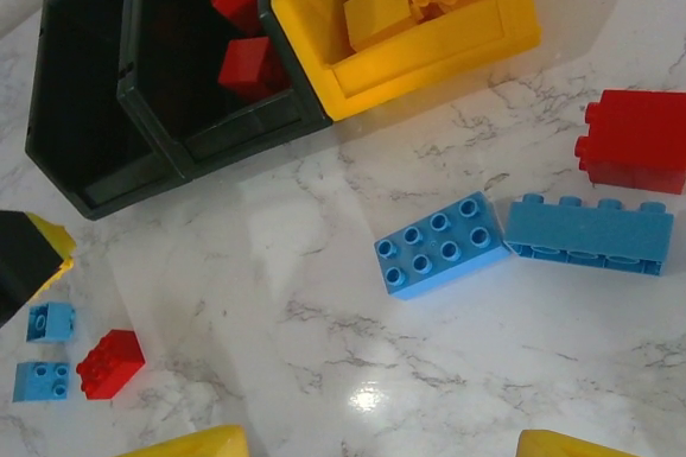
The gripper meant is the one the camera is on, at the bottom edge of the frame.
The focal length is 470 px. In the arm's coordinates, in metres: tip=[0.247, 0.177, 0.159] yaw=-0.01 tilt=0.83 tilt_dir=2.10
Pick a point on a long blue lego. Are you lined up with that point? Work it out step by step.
Long blue lego: pixel (610, 237)
Spot straight below the gripper: (537, 420)
Error right in the image ≈ 0.041 m
Error up in the image ≈ 0.072 m
Image right, in the arm's axes = (cos(yaw), sin(yaw)) = (cos(-0.01), sin(-0.01)) = (1.000, -0.010)
Image up, in the arm's axes = (-sin(yaw), cos(yaw)) = (0.010, 1.000)
Move = error right × image right + error up × image up = 0.041 × (1.000, -0.010) + 0.072 × (0.010, 1.000) = (0.042, 0.072) m
Goal = tip + move = (0.247, 0.177) + (0.042, 0.072) = (0.289, 0.249) m
Distance to move = √(0.042² + 0.072²) = 0.083 m
Lined up (within 0.02 m)? 0.083 ≥ 0.02, so no
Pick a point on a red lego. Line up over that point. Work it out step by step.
Red lego: pixel (639, 144)
Spot straight below the gripper: (537, 420)
Error right in the image ≈ 0.056 m
Error up in the image ≈ 0.110 m
Image right, in the arm's axes = (cos(yaw), sin(yaw)) = (cos(-0.01), sin(-0.01)) = (1.000, -0.010)
Image up, in the arm's axes = (-sin(yaw), cos(yaw)) = (0.010, 1.000)
Move = error right × image right + error up × image up = 0.056 × (1.000, -0.010) + 0.110 × (0.010, 1.000) = (0.057, 0.109) m
Goal = tip + move = (0.247, 0.177) + (0.057, 0.109) = (0.304, 0.286) m
Distance to move = √(0.057² + 0.109²) = 0.123 m
Already lined up (within 0.02 m)? 0.123 ≥ 0.02, so no
